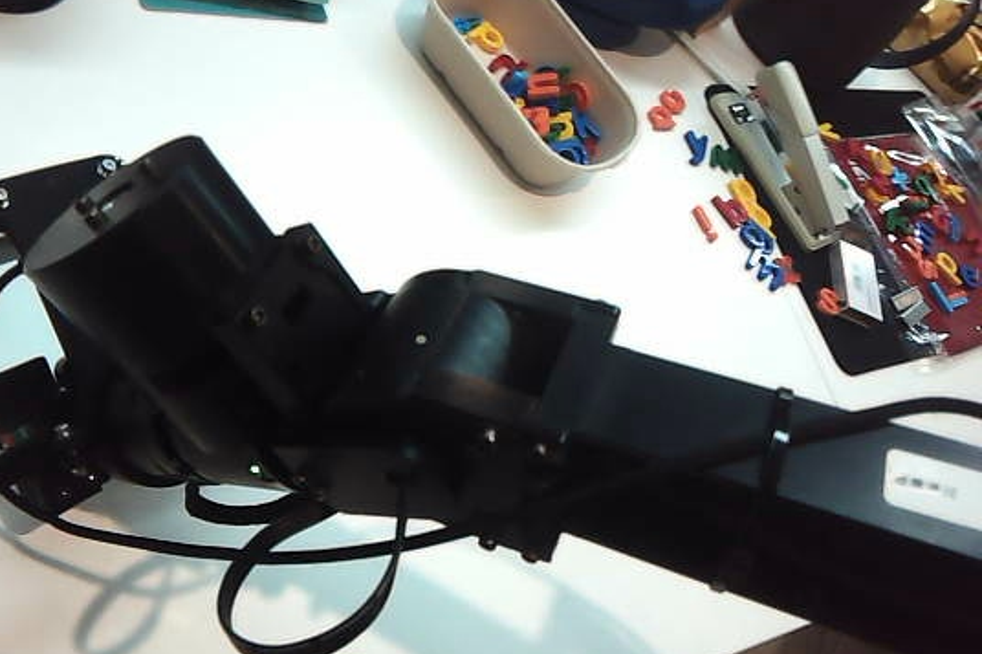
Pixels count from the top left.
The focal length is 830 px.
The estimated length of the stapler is 146mm.
